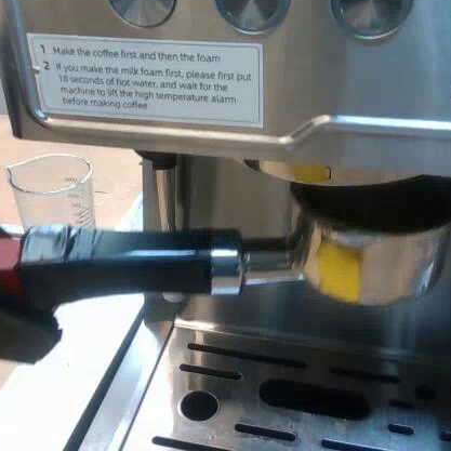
will need to grip the instruction sticker at (145, 80), how wide is it
(Unit: cm)
=> ~2.5 cm.
wondering how long the instruction sticker at (145, 80) is
(Unit: cm)
=> ~7.0 cm.
